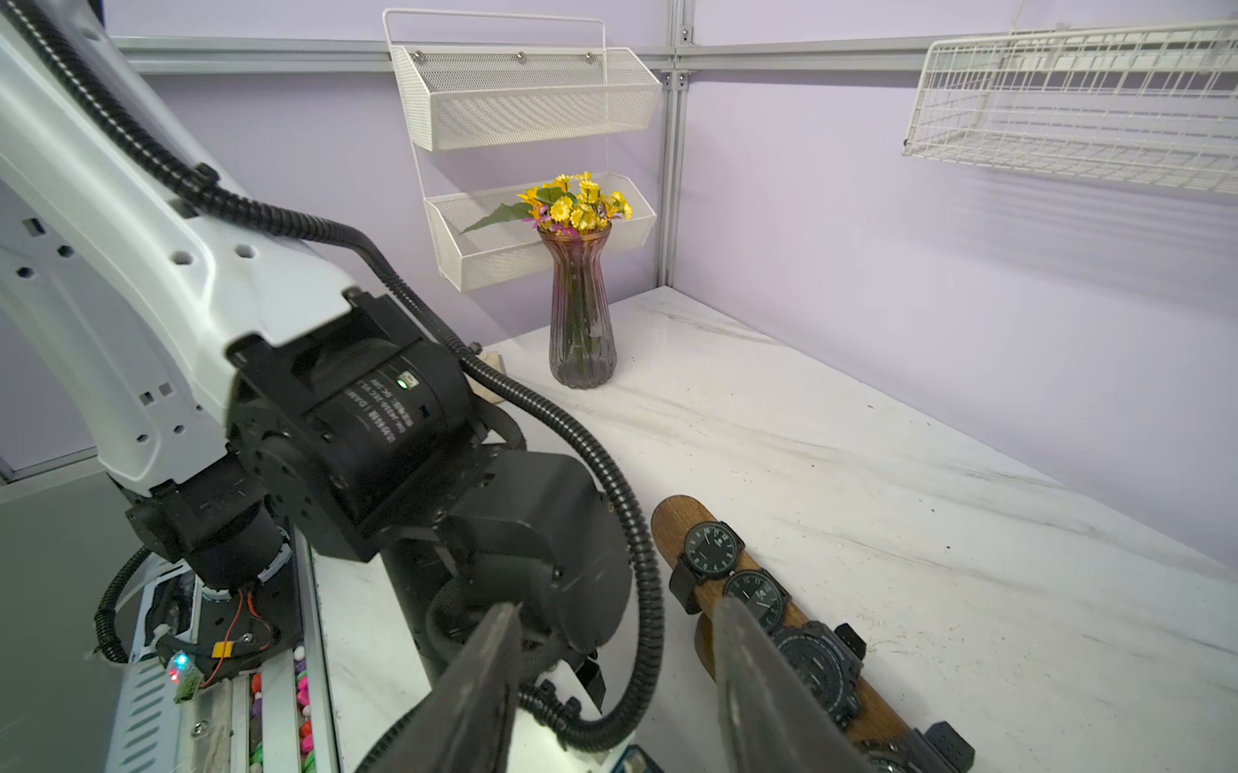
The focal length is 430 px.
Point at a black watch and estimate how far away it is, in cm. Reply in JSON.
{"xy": [711, 540], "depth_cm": 33.1}
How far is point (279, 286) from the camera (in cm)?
17.1
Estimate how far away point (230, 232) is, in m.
0.17
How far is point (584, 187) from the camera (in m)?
0.53
